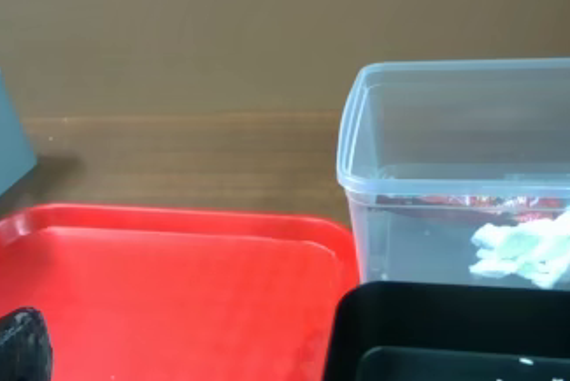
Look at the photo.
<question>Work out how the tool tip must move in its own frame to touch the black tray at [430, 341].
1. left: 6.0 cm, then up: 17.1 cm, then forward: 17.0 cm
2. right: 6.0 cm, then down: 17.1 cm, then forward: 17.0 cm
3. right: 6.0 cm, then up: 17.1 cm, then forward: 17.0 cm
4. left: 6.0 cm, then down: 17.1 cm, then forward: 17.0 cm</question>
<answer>2. right: 6.0 cm, then down: 17.1 cm, then forward: 17.0 cm</answer>
